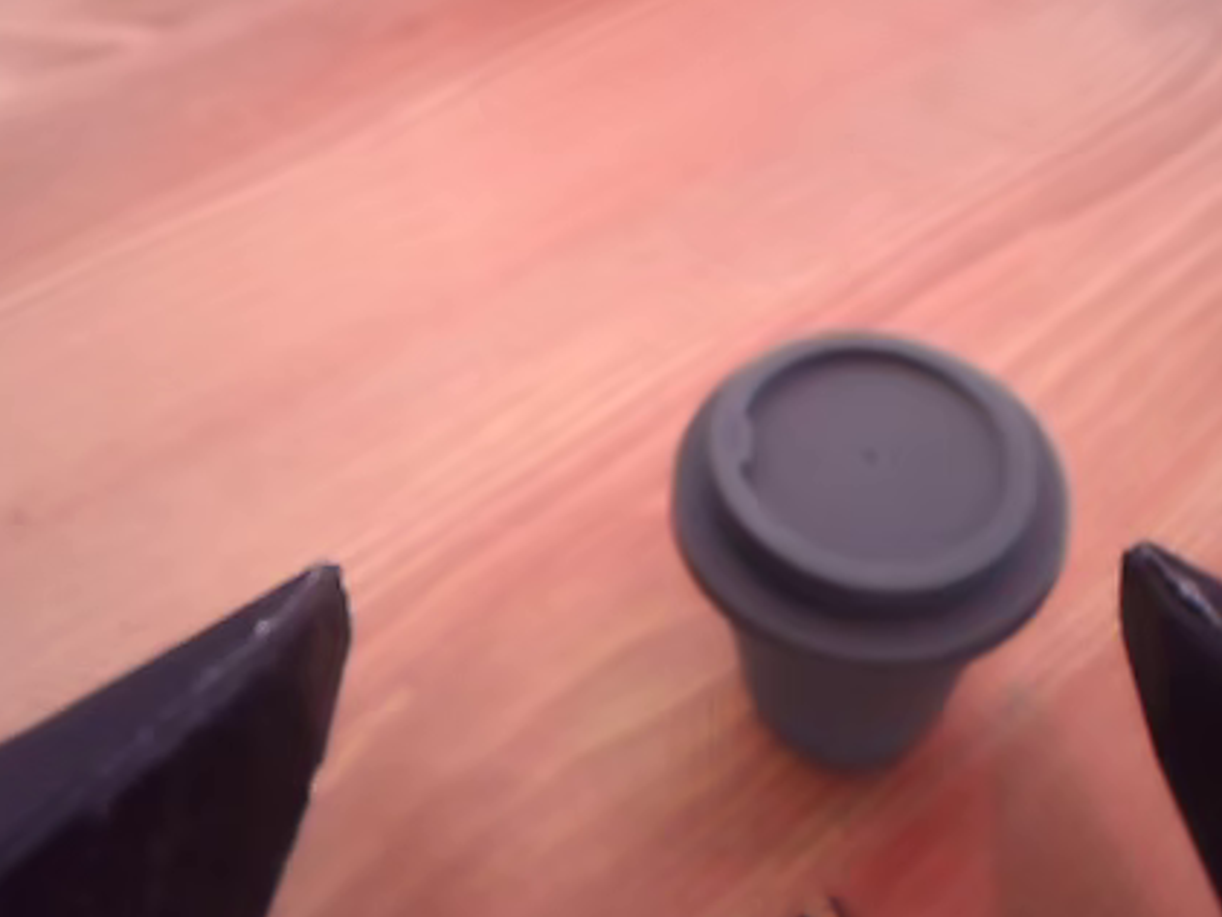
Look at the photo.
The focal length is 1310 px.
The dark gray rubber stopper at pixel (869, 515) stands 4.2 cm high.
